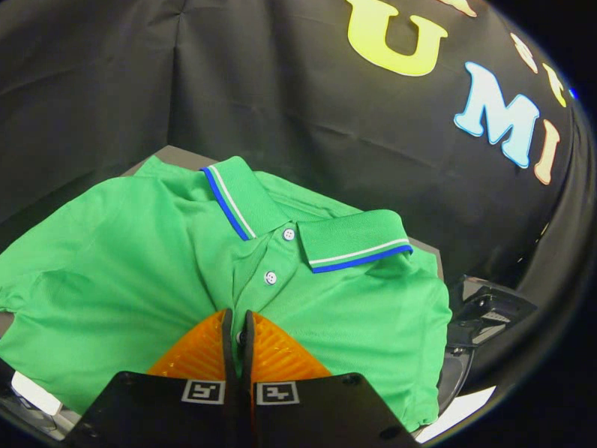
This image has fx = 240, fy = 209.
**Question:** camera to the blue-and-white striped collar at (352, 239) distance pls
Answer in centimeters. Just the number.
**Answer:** 21.1

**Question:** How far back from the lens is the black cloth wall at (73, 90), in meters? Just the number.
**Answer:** 0.292

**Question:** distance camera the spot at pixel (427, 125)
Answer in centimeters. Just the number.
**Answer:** 61.0

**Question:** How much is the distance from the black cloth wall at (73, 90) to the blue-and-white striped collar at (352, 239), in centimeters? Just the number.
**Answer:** 69.8

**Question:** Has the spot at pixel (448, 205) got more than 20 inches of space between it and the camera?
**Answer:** yes

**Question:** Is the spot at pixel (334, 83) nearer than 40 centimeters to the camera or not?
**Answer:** no

